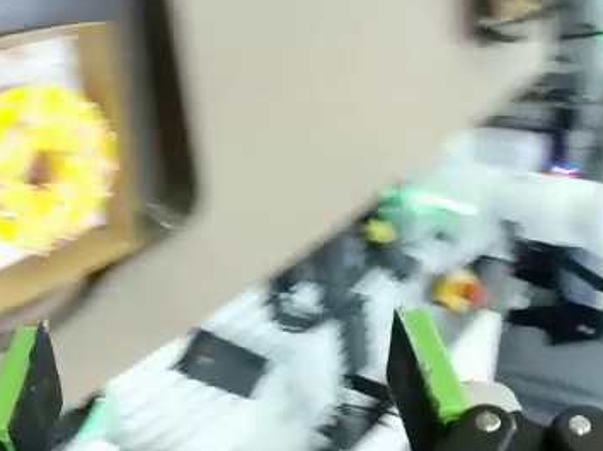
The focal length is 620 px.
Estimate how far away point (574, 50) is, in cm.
200.7
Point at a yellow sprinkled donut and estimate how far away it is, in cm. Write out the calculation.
Position in the image: (34, 159)
Endpoints: (5, 241), (62, 89)
Apparent size = sqrt((62 - 5)^2 + (241 - 89)^2) = 162 px
Actual size ≈ 9.1 cm
Depth = focal length * actual size / apparent size = 620 * 9.1 / 162 = 34.8 cm
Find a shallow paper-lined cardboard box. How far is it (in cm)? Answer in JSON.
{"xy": [7, 290], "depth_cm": 34.2}
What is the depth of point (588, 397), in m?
3.203
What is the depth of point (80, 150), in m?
0.351
